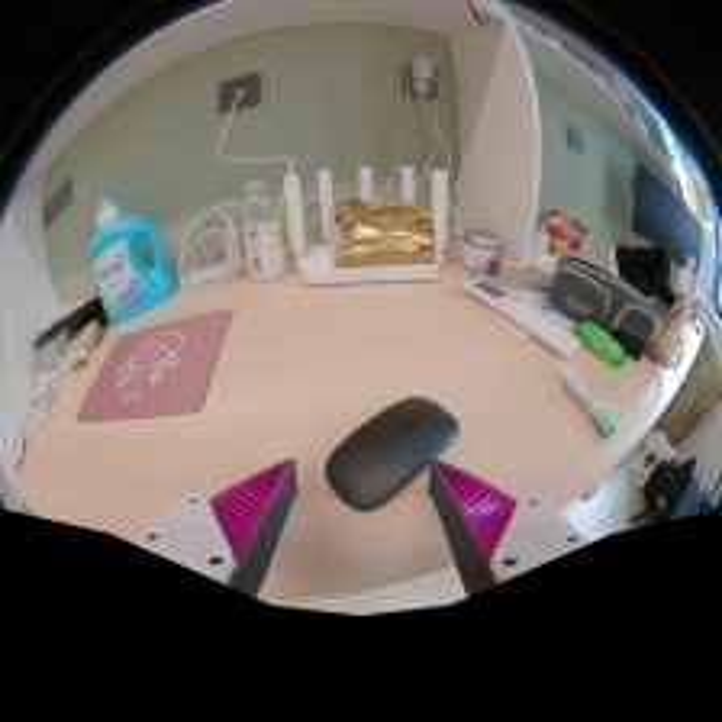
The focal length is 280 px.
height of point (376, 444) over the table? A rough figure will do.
2 centimeters
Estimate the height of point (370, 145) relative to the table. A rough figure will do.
23 centimeters
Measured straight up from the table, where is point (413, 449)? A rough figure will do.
2 centimeters
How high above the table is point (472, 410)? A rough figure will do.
0 centimeters
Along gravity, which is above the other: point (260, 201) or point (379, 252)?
point (260, 201)
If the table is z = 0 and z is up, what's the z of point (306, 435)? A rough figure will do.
0 centimeters
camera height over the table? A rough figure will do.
20 centimeters
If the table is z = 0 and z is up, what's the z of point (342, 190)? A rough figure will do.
13 centimeters
